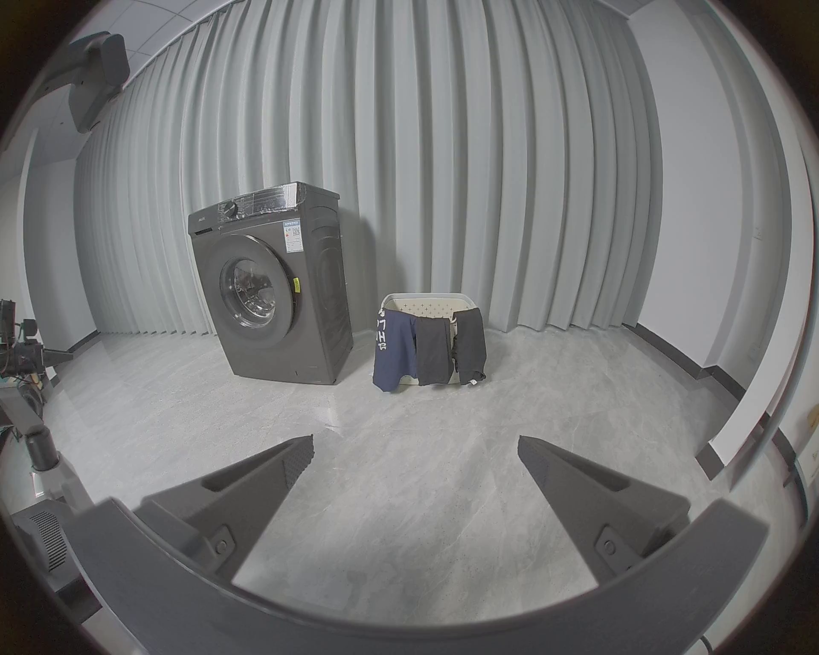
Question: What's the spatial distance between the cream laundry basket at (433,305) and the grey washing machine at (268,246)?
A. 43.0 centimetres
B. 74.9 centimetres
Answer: B

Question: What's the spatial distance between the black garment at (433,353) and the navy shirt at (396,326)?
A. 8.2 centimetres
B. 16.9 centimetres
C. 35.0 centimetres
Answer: B

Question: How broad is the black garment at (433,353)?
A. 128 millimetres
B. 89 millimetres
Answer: A

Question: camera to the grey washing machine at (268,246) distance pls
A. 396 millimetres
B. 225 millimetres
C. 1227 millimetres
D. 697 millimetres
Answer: D

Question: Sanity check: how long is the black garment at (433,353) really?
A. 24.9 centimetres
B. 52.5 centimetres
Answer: A

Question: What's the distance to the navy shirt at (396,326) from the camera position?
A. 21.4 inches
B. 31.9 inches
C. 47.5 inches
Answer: B

